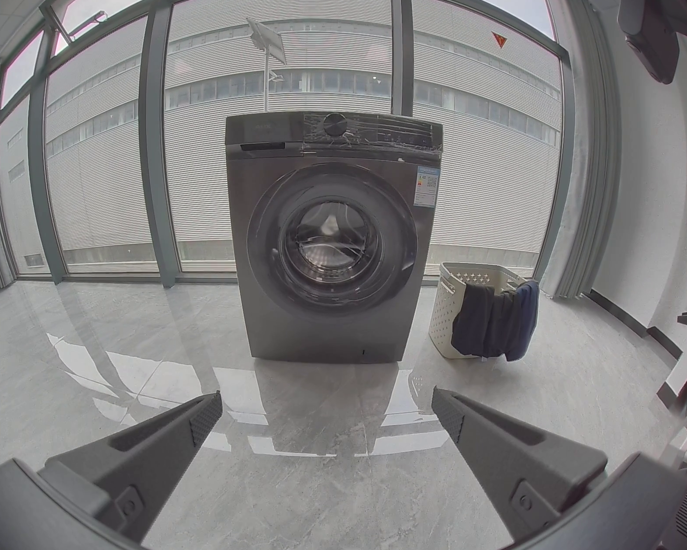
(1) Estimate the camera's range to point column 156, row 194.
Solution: approximately 108.3 cm
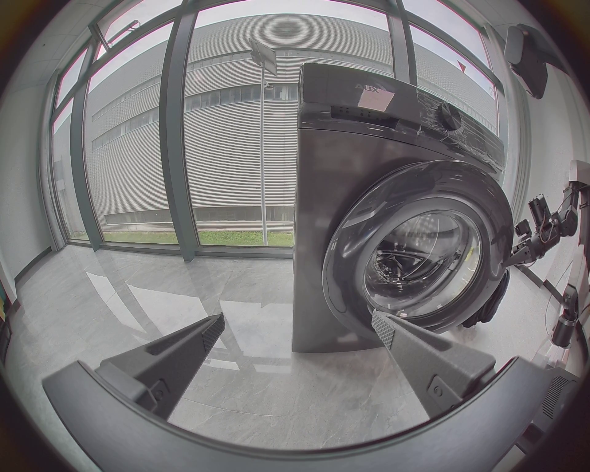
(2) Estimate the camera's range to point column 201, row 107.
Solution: approximately 75.6 cm
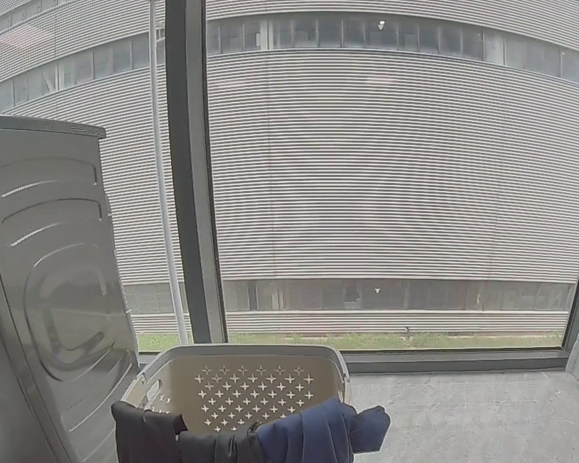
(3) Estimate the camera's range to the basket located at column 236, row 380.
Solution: approximately 69.2 cm
